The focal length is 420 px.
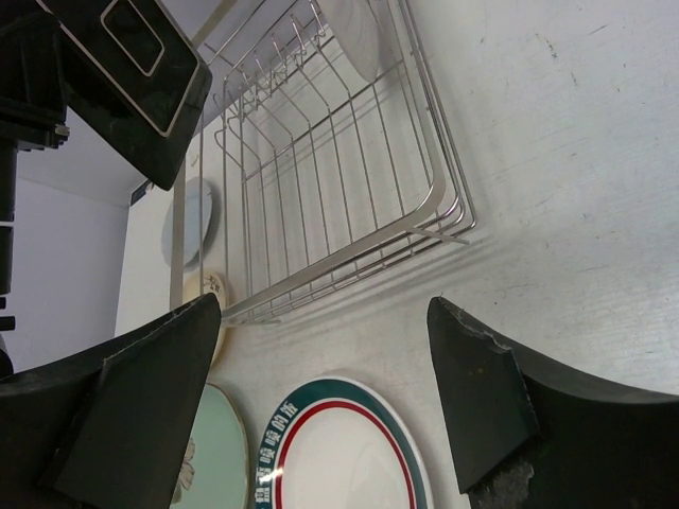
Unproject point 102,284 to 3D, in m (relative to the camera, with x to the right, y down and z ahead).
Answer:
(-0.491, 0.050, 0.852)

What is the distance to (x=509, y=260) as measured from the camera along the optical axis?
0.313 metres

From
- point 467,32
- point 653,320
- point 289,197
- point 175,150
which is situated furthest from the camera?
point 289,197

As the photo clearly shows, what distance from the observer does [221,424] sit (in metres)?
0.484

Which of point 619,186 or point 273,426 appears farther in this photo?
point 273,426

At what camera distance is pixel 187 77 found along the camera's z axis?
43.0 centimetres

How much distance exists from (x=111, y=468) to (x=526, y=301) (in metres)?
0.282

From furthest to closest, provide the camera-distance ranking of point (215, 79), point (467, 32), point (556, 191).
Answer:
point (215, 79) → point (467, 32) → point (556, 191)

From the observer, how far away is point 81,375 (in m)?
0.076

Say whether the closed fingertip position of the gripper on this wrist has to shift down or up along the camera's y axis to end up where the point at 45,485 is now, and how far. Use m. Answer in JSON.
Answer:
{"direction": "down", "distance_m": 0.019}

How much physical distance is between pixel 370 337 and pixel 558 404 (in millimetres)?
323

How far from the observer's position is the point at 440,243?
347mm

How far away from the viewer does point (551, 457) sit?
6.7 cm

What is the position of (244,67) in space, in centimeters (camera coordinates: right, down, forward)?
(-13.9, -28.3, 60.4)

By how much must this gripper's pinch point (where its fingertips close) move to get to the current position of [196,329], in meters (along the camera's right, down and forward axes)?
(-0.038, 0.004, -0.022)

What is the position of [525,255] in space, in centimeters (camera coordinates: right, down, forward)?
(13.7, -0.4, 30.5)

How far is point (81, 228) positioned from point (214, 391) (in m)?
0.576

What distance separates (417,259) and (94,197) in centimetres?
80.7

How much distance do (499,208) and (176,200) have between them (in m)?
0.345

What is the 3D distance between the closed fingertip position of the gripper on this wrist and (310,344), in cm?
29.6

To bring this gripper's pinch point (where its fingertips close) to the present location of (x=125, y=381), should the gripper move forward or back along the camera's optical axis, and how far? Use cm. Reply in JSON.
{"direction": "back", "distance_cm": 6.5}

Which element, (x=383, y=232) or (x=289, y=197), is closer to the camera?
(x=383, y=232)

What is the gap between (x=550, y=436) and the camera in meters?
0.067

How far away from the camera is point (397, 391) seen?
353 mm

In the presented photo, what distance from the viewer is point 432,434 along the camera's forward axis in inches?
12.71

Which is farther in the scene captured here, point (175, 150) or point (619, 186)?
point (175, 150)

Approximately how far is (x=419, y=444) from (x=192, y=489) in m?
0.336
